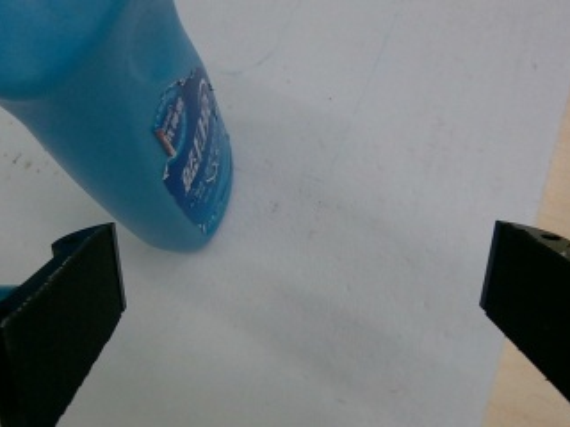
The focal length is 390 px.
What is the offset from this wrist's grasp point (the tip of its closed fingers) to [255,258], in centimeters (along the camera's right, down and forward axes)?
(-1.9, 2.0, 11.6)

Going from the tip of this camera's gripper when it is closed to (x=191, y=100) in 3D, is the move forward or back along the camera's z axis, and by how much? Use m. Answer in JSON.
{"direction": "forward", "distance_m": 0.039}

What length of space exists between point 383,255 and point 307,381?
0.272 ft

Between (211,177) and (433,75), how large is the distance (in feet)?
0.584

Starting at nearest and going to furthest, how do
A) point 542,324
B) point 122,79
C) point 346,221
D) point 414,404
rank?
1. point 542,324
2. point 122,79
3. point 414,404
4. point 346,221

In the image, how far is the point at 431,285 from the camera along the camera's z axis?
22.5cm

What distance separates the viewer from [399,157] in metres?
0.252

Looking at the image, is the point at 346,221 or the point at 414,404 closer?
the point at 414,404

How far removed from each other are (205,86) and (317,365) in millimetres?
154

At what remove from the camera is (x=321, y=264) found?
0.749 ft

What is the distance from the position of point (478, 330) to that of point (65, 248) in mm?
212

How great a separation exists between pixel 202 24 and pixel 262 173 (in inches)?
5.35

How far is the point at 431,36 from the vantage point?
0.285m

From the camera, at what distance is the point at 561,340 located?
78mm

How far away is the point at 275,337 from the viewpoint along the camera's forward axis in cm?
21.4

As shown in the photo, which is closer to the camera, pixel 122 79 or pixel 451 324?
pixel 122 79

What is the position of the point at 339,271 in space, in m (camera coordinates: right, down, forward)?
(0.031, 0.034, 0.227)

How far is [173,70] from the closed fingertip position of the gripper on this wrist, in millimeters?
72

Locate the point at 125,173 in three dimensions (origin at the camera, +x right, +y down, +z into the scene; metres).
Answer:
(-0.055, -0.014, 0.130)

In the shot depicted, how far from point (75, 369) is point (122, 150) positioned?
7.0 cm

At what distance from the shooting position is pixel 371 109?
0.264 meters

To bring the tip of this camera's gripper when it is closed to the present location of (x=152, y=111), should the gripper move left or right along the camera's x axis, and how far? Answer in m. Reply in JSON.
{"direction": "left", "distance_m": 0.045}

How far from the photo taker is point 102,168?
124 millimetres

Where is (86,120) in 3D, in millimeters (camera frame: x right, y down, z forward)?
(-55, -26, 103)

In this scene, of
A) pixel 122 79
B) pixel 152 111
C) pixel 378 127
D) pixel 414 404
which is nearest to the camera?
pixel 122 79

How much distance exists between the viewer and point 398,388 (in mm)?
206

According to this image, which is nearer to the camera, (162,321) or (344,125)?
(162,321)
